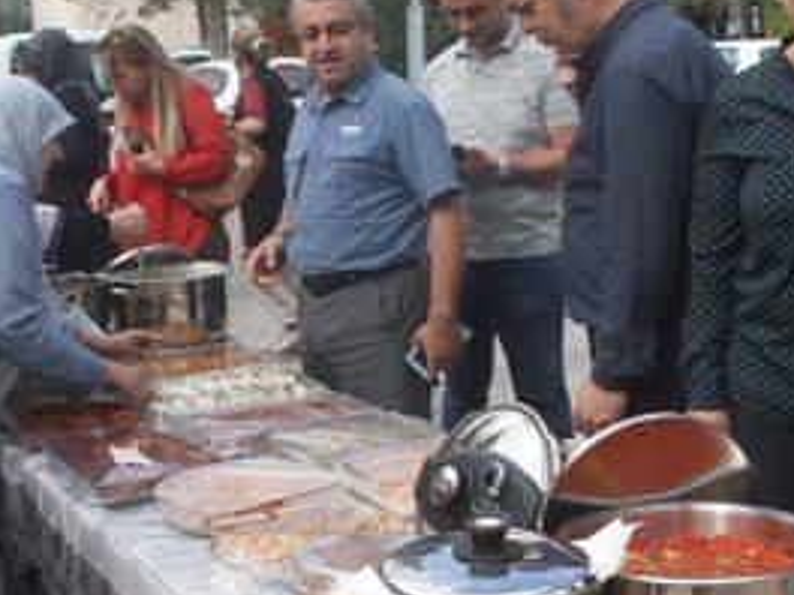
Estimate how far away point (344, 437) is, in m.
3.217
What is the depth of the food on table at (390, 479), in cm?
285.2
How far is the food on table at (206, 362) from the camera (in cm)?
401.6
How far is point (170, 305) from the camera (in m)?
4.281
